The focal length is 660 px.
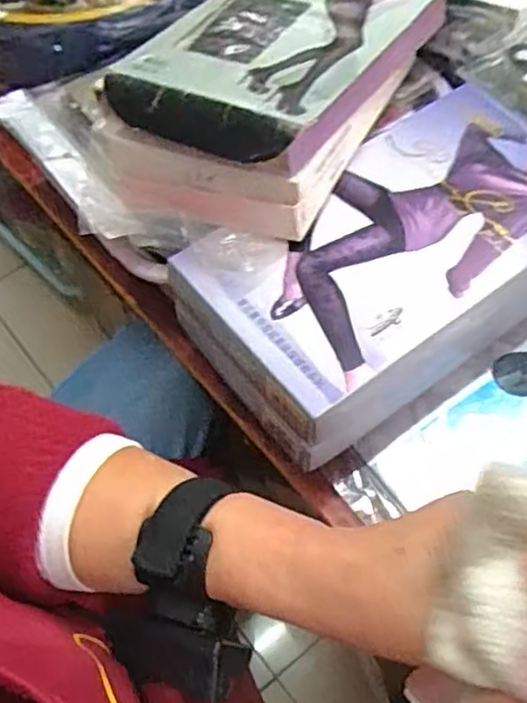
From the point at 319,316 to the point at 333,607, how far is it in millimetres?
185

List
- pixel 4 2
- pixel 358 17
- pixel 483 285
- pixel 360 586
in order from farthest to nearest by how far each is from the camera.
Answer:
pixel 4 2
pixel 358 17
pixel 483 285
pixel 360 586

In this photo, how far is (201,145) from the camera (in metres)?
0.405

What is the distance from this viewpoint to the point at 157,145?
1.377 feet

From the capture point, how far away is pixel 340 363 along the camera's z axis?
378mm

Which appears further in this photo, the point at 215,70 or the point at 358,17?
the point at 358,17

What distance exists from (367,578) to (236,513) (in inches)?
2.59

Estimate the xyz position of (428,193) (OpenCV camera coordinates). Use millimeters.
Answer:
(110, -102, 447)

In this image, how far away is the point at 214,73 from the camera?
1.353ft

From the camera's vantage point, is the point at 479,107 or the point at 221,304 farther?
the point at 479,107

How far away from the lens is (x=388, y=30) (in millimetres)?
446

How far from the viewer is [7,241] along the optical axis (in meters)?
1.137

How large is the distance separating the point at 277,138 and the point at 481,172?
158mm

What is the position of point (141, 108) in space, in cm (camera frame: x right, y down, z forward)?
(-7.1, -14.0, 41.2)

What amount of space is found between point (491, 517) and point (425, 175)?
0.298m

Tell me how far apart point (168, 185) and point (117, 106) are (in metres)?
0.052

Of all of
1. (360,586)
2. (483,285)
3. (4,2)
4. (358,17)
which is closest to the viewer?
(360,586)

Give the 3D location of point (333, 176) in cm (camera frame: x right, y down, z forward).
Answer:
(4.5, -10.8, 43.2)

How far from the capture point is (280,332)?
0.395m

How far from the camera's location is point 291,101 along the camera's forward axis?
0.394m

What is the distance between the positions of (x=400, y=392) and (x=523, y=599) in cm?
22.7

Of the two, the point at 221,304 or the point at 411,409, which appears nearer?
the point at 221,304

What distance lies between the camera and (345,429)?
1.334 feet
